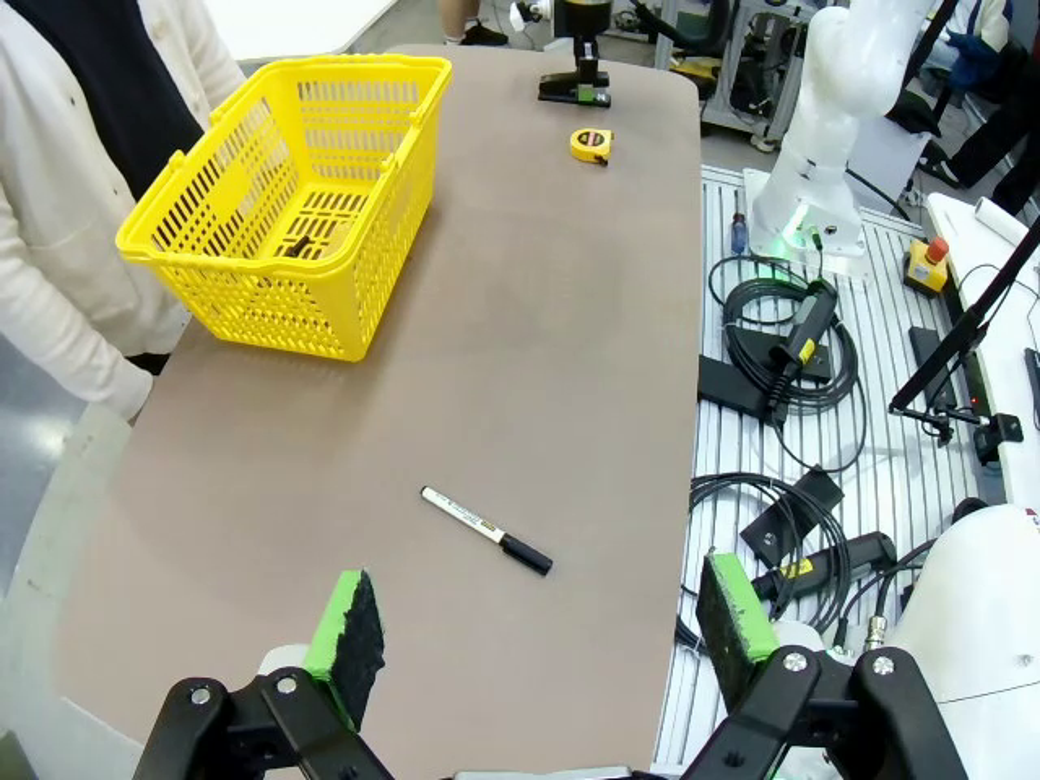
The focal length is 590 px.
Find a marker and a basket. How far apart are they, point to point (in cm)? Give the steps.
Marker: pixel (514, 548), depth ≈ 50.3 cm
Basket: pixel (280, 228), depth ≈ 70.5 cm
Offset in the image plane ≈ 46.7 cm
Depth offset = 70.5 - 50.3 = 20.2 cm
Distance = √(offset in the image plane² + depth offset²) = √(46.7² + 20.2²) = 50.9 cm
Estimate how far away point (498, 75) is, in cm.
92.7
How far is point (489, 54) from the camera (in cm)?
97.3
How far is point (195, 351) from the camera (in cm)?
61.7
